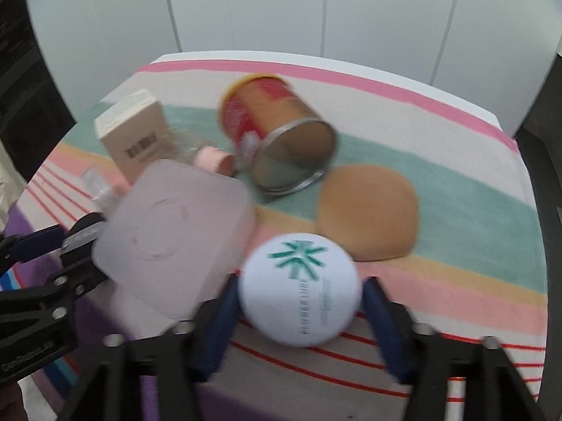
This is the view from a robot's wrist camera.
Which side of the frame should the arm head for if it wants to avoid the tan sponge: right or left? left
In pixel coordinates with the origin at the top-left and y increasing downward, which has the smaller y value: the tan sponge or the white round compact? the tan sponge
